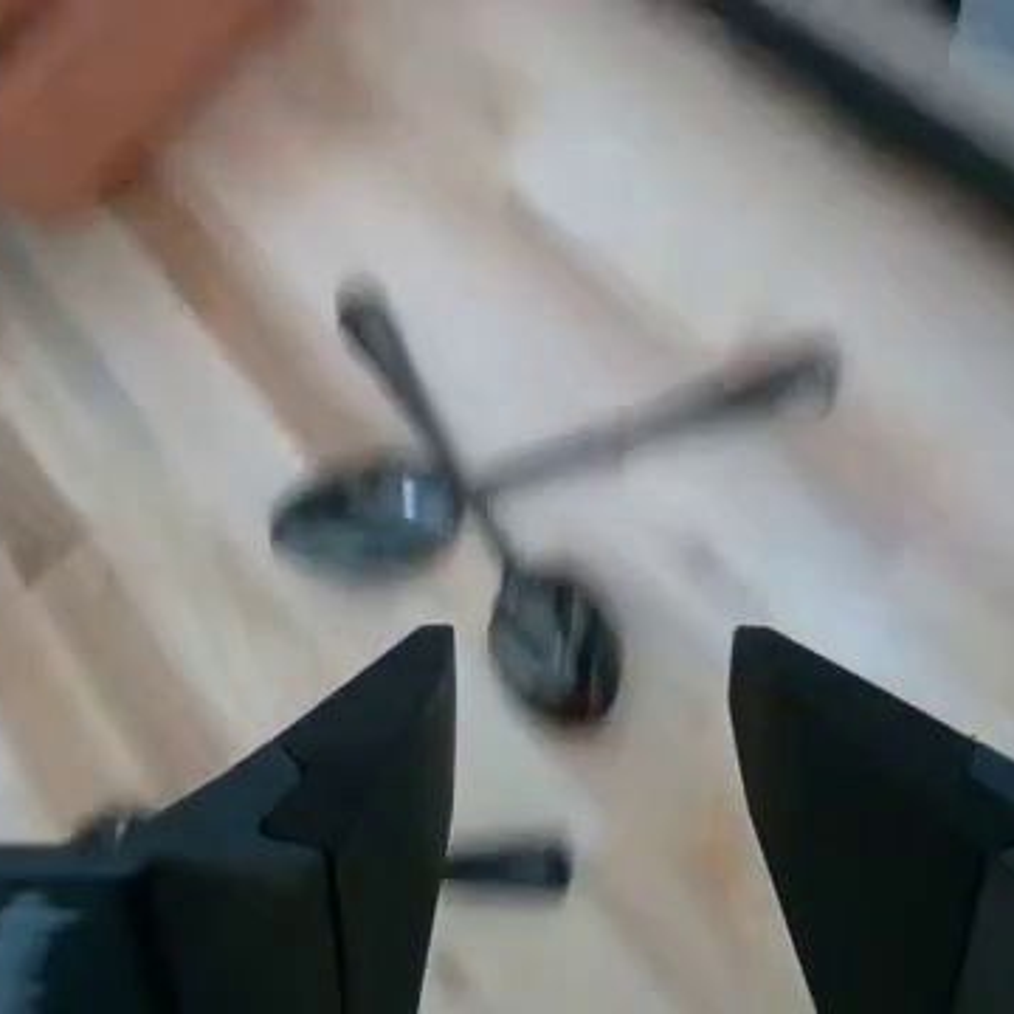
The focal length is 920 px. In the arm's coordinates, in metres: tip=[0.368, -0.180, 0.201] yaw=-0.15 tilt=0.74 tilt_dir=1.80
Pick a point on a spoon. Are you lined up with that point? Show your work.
Spoon: at (550, 635)
Spot straight below the gripper: (744, 752)
Error right in the picture ≈ -0.056 m
Error up in the picture ≈ 0.037 m
Picture right, in the arm's axes = (cos(yaw), sin(yaw)) = (cos(-0.15), sin(-0.15)) = (0.989, -0.149)
Picture up, in the arm's axes = (-sin(yaw), cos(yaw)) = (0.149, 0.989)
Move = error right × picture right + error up × picture up = -0.056 × (0.989, -0.149) + 0.037 × (0.149, 0.989) = (-0.050, 0.045) m
Goal = tip + move = (0.368, -0.180) + (-0.050, 0.045) = (0.318, -0.135) m
Length of the move = √((-0.050)² + 0.045²) = 0.067 m
Lined up (within 0.02 m)? 0.067 ≥ 0.02, so no
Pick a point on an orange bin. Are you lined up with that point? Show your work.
Orange bin: at (32, 94)
Spot straight below the gripper: (744, 752)
Error right in the picture ≈ -0.250 m
Error up in the picture ≈ 0.253 m
Picture right, in the arm's axes = (cos(yaw), sin(yaw)) = (cos(-0.15), sin(-0.15)) = (0.989, -0.149)
Picture up, in the arm's axes = (-sin(yaw), cos(yaw)) = (0.149, 0.989)
Move = error right × picture right + error up × picture up = -0.250 × (0.989, -0.149) + 0.253 × (0.149, 0.989) = (-0.210, 0.287) m
Goal = tip + move = (0.368, -0.180) + (-0.210, 0.287) = (0.158, 0.107) m
Length of the move = √((-0.210)² + 0.287²) = 0.356 m
Lined up (within 0.02 m)? 0.356 ≥ 0.02, so no
